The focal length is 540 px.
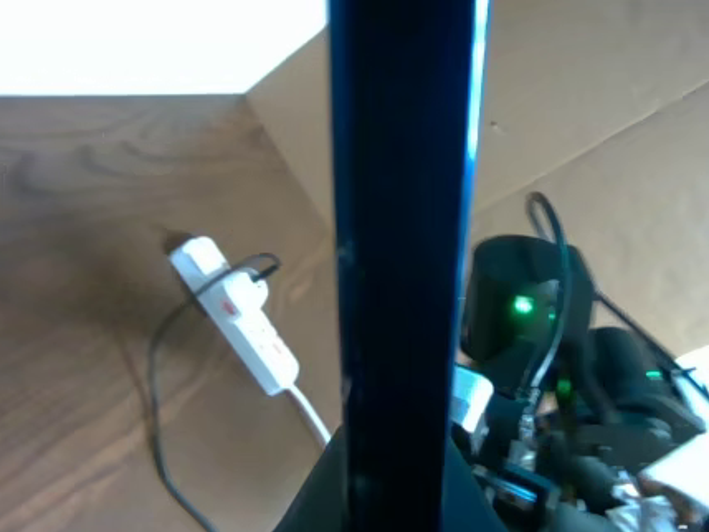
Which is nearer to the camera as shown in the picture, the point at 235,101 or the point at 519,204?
the point at 519,204

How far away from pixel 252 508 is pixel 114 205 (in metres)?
0.35

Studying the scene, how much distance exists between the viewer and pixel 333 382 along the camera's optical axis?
784 millimetres

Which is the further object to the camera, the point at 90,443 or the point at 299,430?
the point at 299,430

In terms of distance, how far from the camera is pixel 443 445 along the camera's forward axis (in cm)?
5.8

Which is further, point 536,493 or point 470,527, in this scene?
point 536,493

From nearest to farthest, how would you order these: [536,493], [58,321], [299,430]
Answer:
[536,493] < [58,321] < [299,430]

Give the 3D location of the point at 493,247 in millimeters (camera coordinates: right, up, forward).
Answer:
(80, 11, 305)

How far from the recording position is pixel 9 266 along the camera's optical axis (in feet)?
1.52

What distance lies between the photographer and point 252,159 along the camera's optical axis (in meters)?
0.92

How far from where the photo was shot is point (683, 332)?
34.14 inches

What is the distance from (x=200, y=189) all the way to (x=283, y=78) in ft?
1.11

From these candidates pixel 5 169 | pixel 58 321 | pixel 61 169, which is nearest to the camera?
pixel 58 321

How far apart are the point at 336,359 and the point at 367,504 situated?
772 mm

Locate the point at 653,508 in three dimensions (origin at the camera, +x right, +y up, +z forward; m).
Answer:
(0.187, -0.152, 0.321)

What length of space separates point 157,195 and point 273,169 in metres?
0.33

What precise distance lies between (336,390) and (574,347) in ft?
1.68

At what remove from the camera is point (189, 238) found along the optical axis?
676 millimetres

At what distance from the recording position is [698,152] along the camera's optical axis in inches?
30.48

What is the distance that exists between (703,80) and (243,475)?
81.2 centimetres

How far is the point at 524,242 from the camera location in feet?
1.02

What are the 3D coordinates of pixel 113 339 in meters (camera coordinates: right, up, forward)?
(-0.221, -0.068, 0.511)

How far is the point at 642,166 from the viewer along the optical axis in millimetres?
806
